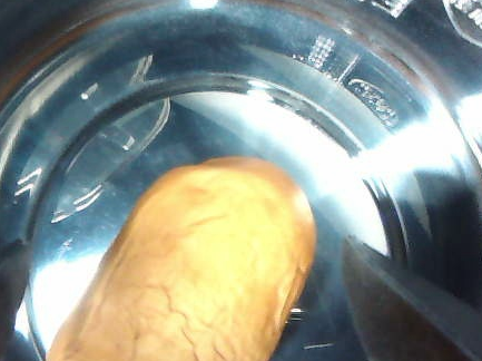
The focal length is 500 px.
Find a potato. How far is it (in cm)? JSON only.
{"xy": [179, 319], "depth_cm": 11.2}
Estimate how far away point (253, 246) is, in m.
0.117
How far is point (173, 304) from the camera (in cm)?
11.3
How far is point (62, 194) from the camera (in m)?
0.188
